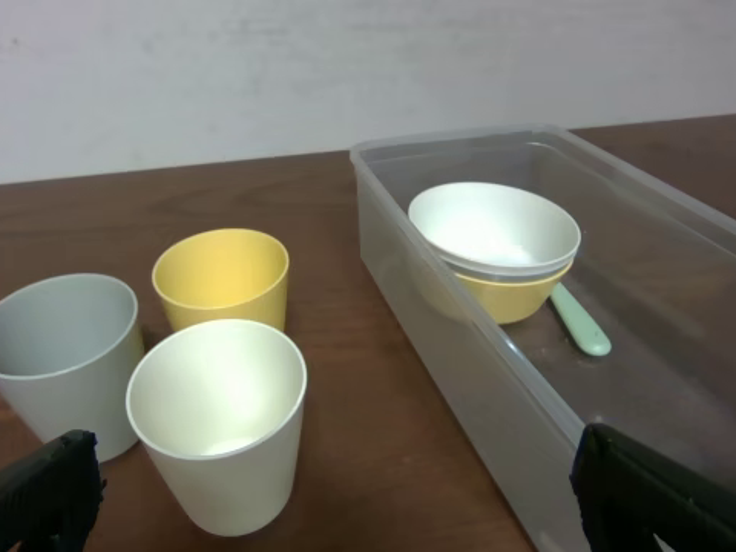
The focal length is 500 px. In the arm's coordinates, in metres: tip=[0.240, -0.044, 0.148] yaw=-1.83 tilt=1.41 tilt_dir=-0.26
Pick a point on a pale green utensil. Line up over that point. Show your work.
Pale green utensil: at (588, 335)
Spot straight below the gripper: below the picture
Gap right in the picture: about 0.182 m
Gap up in the picture: about 0.195 m
Picture right, in the arm's axes = (cos(yaw), sin(yaw)) = (cos(-1.83), sin(-1.83)) = (-0.256, -0.967)
Picture up, in the arm's axes = (-sin(yaw), cos(yaw)) = (0.967, -0.256)
Move = gap right * picture right + gap up * picture up = 0.182 * (-0.256, -0.967) + 0.195 * (0.967, -0.256) = (0.142, -0.226) m
Target = tip + move = (0.240, -0.044) + (0.142, -0.226) = (0.382, -0.270) m
Length of the move = sqrt(0.142^2 + (-0.226)^2) = 0.267 m
Already lined up (within 0.02 m)? 0.267 >= 0.02, so no
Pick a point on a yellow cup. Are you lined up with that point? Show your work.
Yellow cup: at (223, 269)
Spot straight below the gripper: below the picture
Gap right in the picture: about -0.063 m
Gap up in the picture: about 0.203 m
Picture right, in the arm's axes = (cos(yaw), sin(yaw)) = (cos(-1.83), sin(-1.83)) = (-0.256, -0.967)
Picture up, in the arm's axes = (-sin(yaw), cos(yaw)) = (0.967, -0.256)
Move = gap right * picture right + gap up * picture up = -0.063 * (-0.256, -0.967) + 0.203 * (0.967, -0.256) = (0.212, 0.009) m
Target = tip + move = (0.240, -0.044) + (0.212, 0.009) = (0.452, -0.035) m
Length of the move = sqrt(0.212^2 + 0.009^2) = 0.212 m
Lined up (within 0.02 m)? 0.212 >= 0.02, so no
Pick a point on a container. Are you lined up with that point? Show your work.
Container: at (693, 290)
Spot straight below the gripper: below the picture
Gap right in the picture: about 0.235 m
Gap up in the picture: about 0.192 m
Picture right, in the arm's axes = (cos(yaw), sin(yaw)) = (cos(-1.83), sin(-1.83)) = (-0.256, -0.967)
Picture up, in the arm's axes = (-sin(yaw), cos(yaw)) = (0.967, -0.256)
Move = gap right * picture right + gap up * picture up = 0.235 * (-0.256, -0.967) + 0.192 * (0.967, -0.256) = (0.126, -0.276) m
Target = tip + move = (0.240, -0.044) + (0.126, -0.276) = (0.366, -0.320) m
Length of the move = sqrt(0.126^2 + (-0.276)^2) = 0.303 m
Lined up (within 0.02 m)? 0.303 >= 0.02, so no
